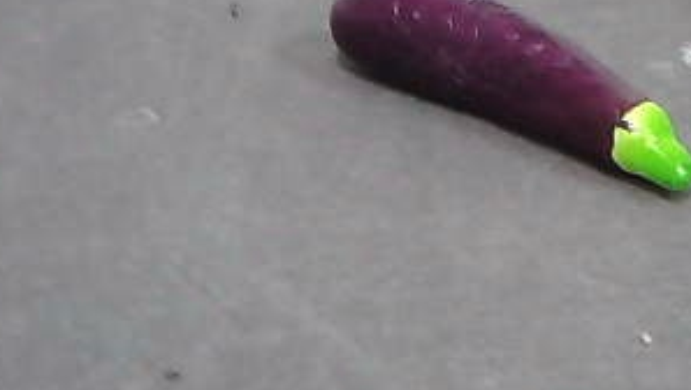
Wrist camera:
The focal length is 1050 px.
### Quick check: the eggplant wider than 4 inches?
no

